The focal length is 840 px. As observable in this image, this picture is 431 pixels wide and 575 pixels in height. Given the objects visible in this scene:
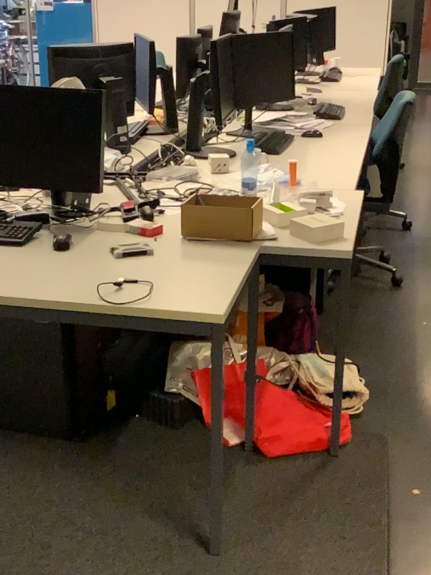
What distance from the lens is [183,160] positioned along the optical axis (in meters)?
3.78

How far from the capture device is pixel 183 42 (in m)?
3.70

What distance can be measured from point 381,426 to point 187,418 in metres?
0.70

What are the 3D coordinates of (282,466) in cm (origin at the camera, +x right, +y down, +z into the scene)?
(22, 59, 277)

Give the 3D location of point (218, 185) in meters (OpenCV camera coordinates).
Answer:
(0.01, -0.41, 3.36)

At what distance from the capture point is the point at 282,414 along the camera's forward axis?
2.96m

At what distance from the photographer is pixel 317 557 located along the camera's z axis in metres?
2.33

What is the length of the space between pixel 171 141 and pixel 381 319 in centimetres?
131

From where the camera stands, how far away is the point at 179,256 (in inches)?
99.3

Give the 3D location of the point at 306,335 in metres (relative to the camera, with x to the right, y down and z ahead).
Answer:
(0.32, 0.17, 2.99)

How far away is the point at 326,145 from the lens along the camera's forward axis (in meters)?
4.25

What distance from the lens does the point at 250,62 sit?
4410 millimetres

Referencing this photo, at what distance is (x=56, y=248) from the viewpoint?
8.42ft

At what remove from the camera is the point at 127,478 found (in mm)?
2696

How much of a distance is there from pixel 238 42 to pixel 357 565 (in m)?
2.92

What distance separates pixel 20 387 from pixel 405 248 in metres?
2.80
